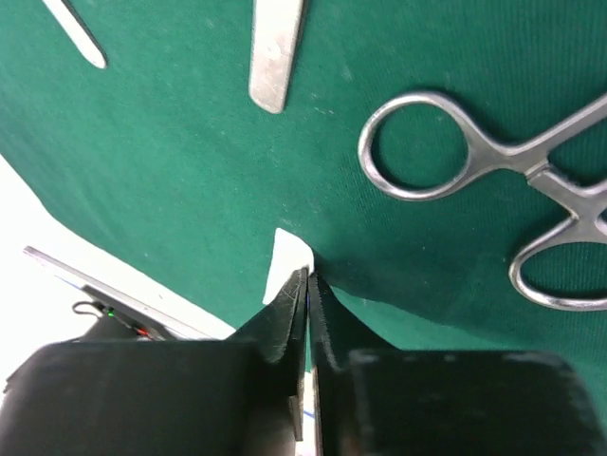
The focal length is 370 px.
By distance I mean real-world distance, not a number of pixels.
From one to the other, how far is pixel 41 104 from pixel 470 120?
0.185 meters

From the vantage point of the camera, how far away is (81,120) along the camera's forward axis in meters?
0.157

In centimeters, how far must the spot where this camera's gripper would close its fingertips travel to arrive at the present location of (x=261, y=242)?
2.4

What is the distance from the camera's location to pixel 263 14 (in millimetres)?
75

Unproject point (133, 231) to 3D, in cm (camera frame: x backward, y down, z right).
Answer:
(-24.0, -0.2, -11.5)

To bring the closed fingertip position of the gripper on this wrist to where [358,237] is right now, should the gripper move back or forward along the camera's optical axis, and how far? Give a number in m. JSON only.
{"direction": "back", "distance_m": 0.034}

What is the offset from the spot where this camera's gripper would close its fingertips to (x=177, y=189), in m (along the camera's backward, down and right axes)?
(-0.009, -0.037, -0.055)

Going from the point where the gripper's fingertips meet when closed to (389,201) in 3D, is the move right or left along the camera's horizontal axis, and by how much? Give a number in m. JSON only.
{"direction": "right", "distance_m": 0.022}

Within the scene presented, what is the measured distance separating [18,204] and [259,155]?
405mm

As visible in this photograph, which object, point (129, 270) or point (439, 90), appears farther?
point (129, 270)

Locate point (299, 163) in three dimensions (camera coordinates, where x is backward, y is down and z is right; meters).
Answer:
(-0.104, -0.019, -0.003)

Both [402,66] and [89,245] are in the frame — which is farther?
[89,245]

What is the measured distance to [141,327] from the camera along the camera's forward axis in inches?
20.49

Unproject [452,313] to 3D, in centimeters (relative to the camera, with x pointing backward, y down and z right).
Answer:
(-11.9, 2.5, 4.5)

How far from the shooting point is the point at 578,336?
0.315ft

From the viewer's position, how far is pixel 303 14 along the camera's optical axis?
71 mm

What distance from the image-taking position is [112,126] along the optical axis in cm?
14.7

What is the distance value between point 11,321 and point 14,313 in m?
0.016

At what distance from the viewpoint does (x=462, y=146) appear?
0.243 feet

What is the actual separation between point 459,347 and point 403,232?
59 mm

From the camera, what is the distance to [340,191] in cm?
10.4

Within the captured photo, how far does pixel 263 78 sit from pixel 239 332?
0.059m

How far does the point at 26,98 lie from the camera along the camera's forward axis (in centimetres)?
17.0

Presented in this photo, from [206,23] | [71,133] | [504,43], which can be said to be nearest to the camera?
[504,43]

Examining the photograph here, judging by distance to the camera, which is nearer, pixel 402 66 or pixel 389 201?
pixel 402 66

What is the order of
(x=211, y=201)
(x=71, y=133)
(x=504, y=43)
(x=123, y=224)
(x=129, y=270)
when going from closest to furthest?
(x=504, y=43), (x=211, y=201), (x=71, y=133), (x=123, y=224), (x=129, y=270)

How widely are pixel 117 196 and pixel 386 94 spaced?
18.0cm
